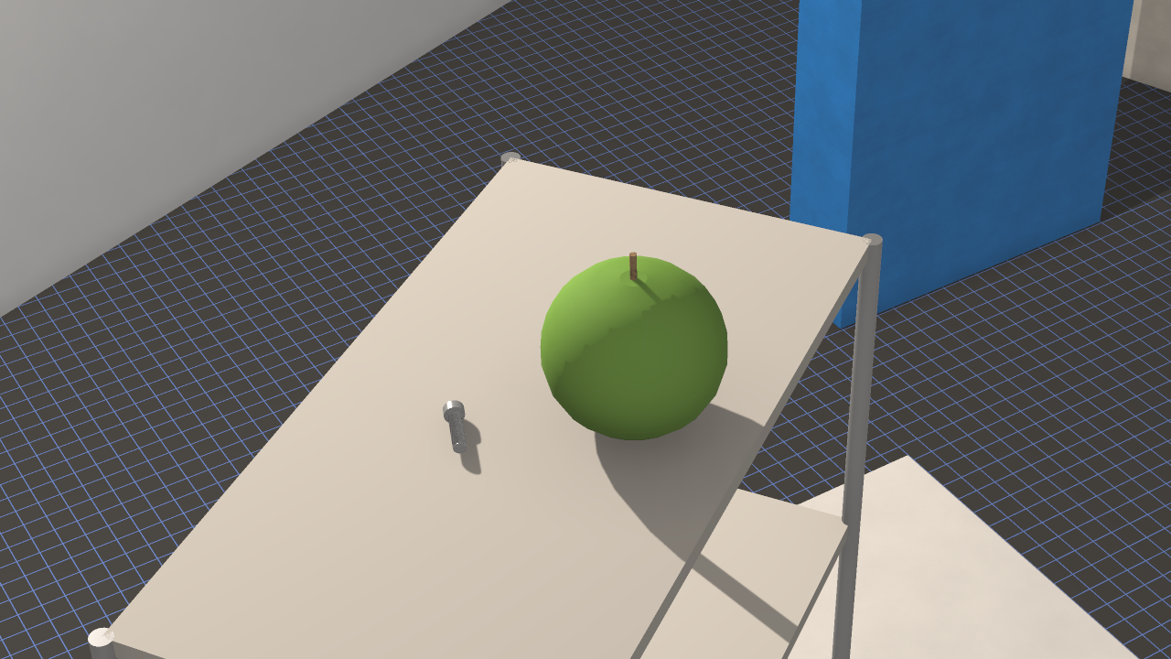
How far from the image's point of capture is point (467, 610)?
0.682 meters

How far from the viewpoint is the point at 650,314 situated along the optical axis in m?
0.711

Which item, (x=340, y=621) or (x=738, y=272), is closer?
(x=340, y=621)

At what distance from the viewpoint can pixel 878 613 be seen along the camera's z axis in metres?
1.537

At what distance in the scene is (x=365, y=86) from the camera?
12.492ft

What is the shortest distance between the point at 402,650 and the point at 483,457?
9.6cm

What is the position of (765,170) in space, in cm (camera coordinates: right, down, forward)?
(30.7, -27.1, 357.5)

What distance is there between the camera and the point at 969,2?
298.6cm

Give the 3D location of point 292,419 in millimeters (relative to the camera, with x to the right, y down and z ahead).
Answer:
(-106, 33, 761)

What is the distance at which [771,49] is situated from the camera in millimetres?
3897

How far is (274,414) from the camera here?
121.63 inches

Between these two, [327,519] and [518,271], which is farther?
[518,271]

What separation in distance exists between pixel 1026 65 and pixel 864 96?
0.311 meters

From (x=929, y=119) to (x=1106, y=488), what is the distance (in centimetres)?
59.3

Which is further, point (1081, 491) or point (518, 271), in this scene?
point (1081, 491)

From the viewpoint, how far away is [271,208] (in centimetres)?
351.8

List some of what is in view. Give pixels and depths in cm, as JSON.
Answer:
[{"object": "bolt", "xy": [456, 424], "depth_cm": 74.7}]

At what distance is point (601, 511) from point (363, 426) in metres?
0.098
